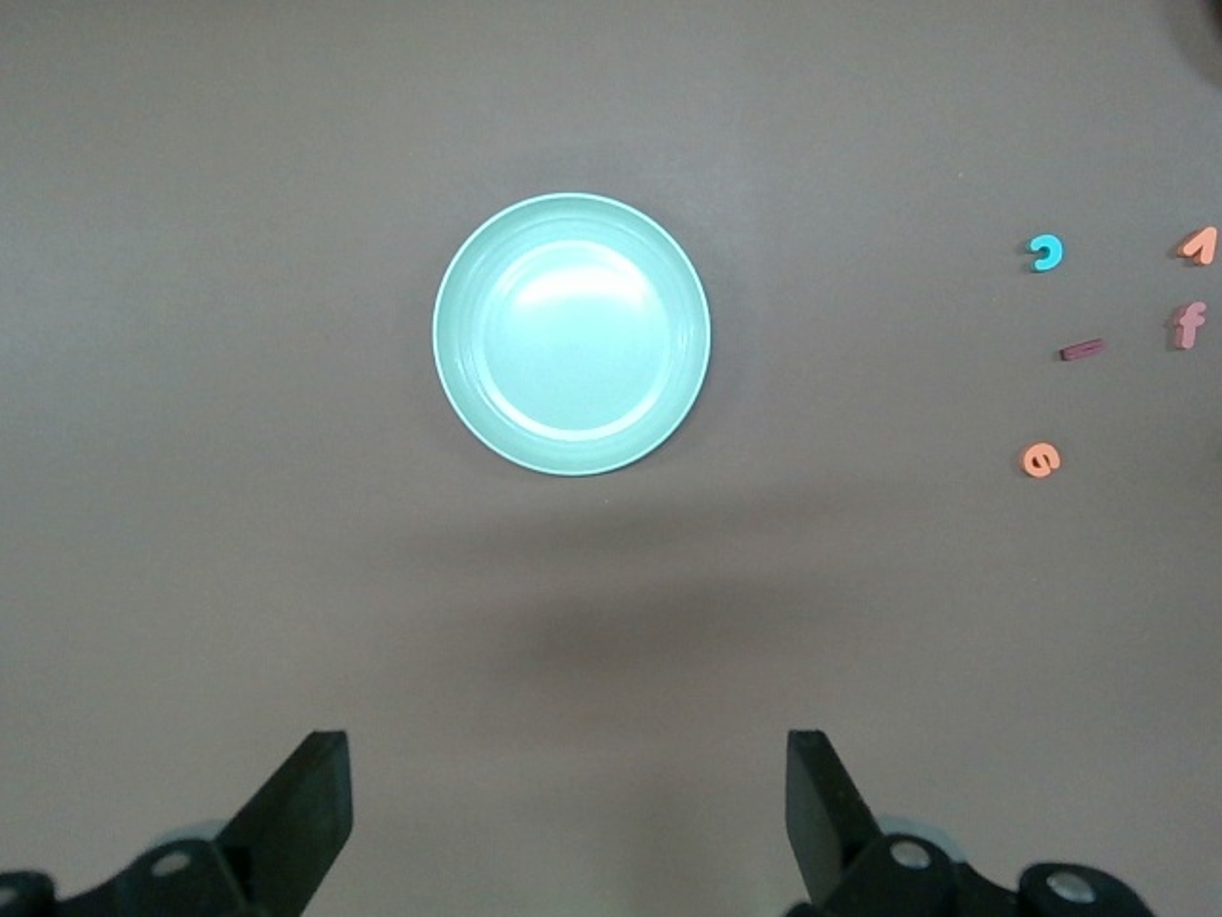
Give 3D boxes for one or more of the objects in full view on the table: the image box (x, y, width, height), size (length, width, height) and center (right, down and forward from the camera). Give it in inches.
1. turquoise plate: [433, 193, 277, 283], [7.5, 7.5, 0.8], [-1.1, -3.4, 21.1] in

